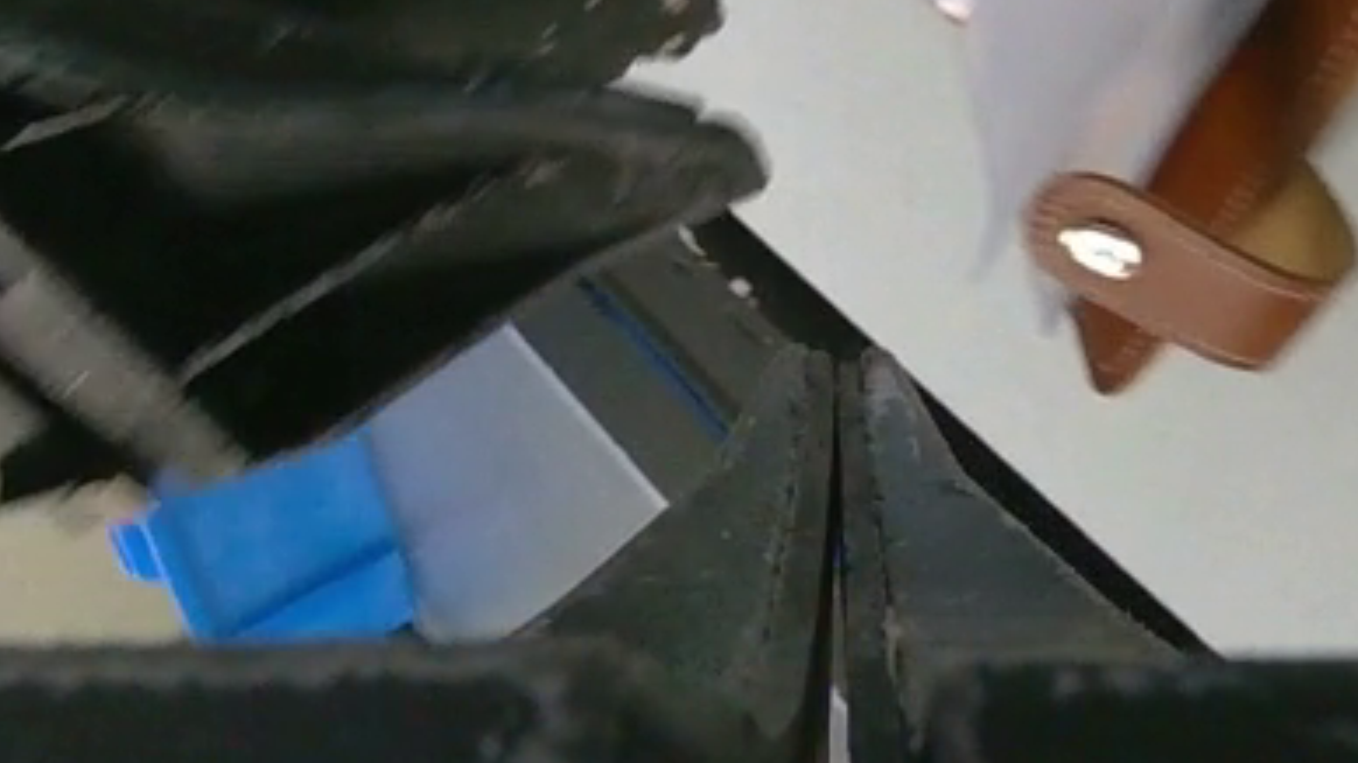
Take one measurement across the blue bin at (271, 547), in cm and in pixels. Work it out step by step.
Real size ≈ 11.3 cm
Edge pixels: (170, 590), (392, 528)
Size in pixels = sqrt((392 - 170)^2 + (590 - 528)^2) = 230 px
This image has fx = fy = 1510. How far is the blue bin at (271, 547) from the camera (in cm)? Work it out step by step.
Depth = focal length * real size / size in pixels = 1510 * 11.3 / 230 = 74.2 cm
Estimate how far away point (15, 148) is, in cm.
15.8
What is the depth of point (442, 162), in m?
0.187
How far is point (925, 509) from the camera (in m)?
0.098
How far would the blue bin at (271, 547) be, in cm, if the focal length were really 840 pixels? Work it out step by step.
Depth = focal length * real size / size in pixels = 840 * 11.3 / 230 = 41.3 cm
